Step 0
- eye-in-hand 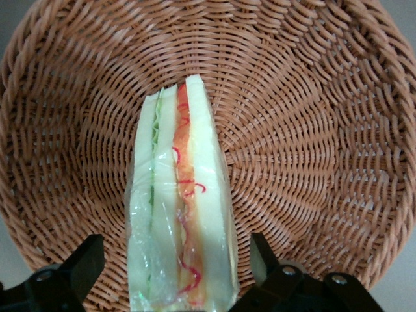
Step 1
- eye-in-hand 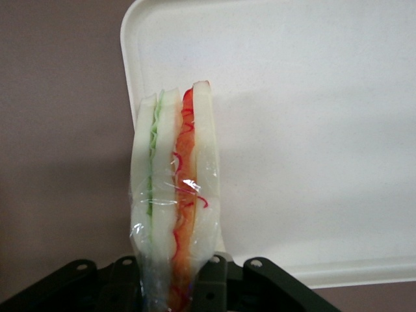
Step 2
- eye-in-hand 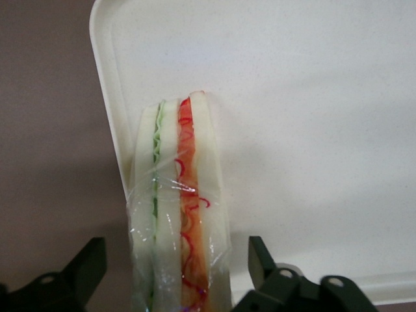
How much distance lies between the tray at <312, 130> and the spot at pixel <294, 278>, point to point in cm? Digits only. 12.1
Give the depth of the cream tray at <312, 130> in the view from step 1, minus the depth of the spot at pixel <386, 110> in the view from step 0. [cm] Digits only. 5.3
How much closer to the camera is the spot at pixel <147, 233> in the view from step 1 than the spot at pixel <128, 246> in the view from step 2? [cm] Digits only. 9.8
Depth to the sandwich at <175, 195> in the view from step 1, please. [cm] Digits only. 12.6
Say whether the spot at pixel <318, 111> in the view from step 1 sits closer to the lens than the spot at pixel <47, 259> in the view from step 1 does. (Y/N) Y
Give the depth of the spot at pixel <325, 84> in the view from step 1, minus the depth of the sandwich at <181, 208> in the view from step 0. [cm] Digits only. 8.5
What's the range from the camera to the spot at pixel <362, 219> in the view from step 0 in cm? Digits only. 18.8
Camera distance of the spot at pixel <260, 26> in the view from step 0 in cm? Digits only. 18.7
